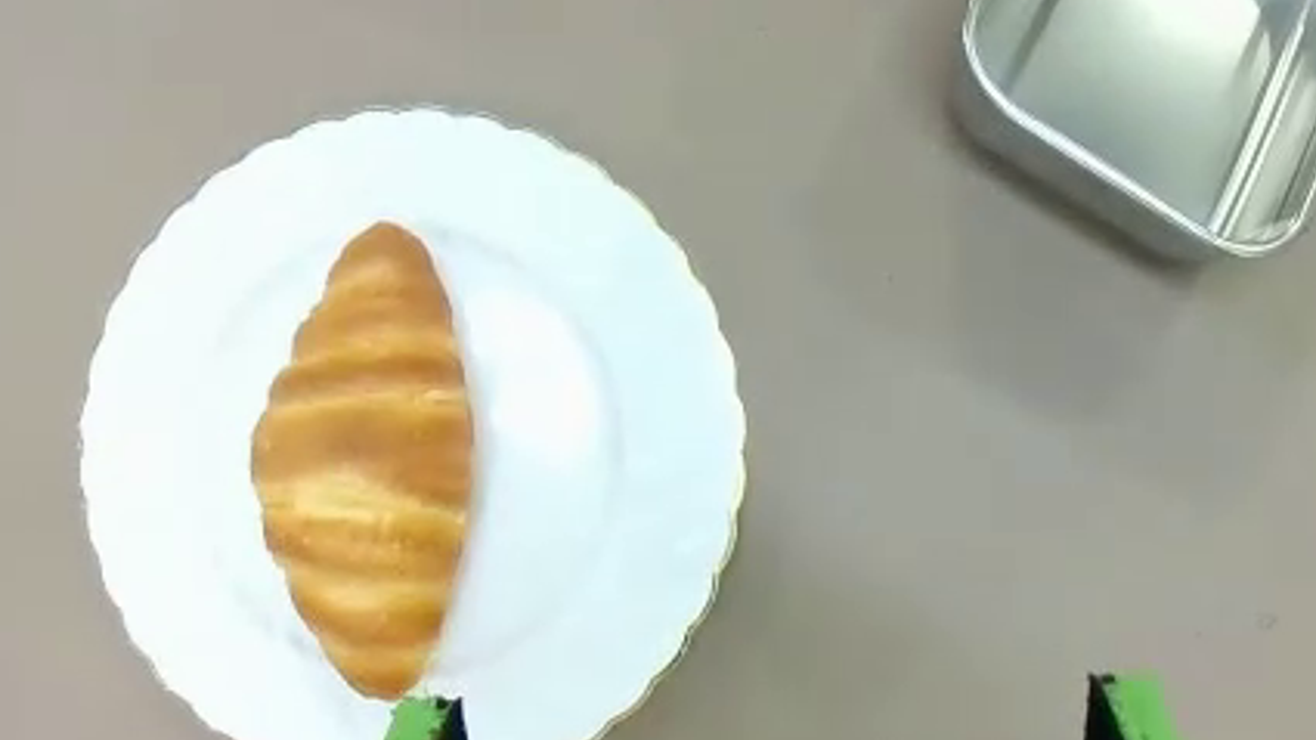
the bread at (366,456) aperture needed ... 2.7in
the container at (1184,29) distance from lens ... 14.9in
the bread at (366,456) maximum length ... 5.7in
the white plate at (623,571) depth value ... 13.7in
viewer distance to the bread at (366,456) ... 12.3in
